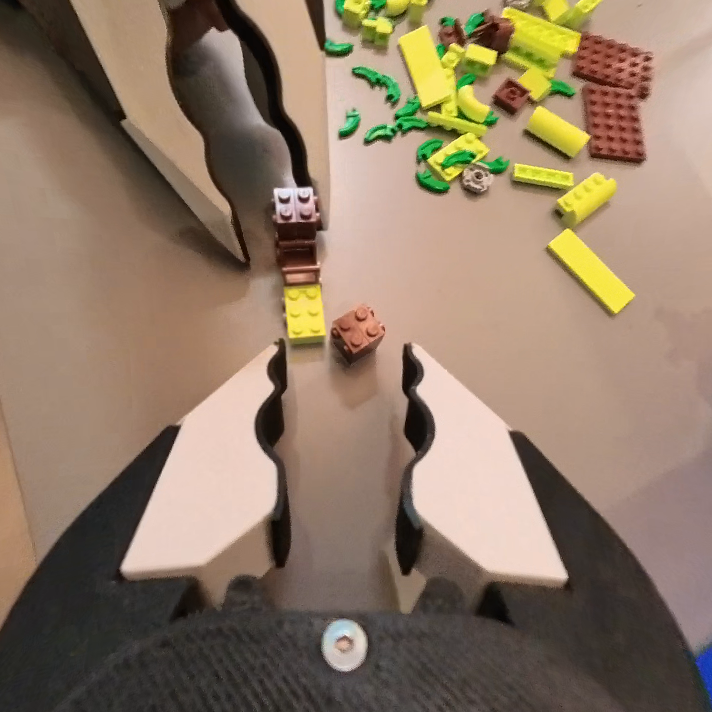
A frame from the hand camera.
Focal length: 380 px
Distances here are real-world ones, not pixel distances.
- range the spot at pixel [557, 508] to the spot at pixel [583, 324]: 153 mm
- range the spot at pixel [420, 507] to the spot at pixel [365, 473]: 95 mm
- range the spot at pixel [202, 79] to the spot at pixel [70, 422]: 186 mm
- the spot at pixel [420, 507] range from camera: 71 mm
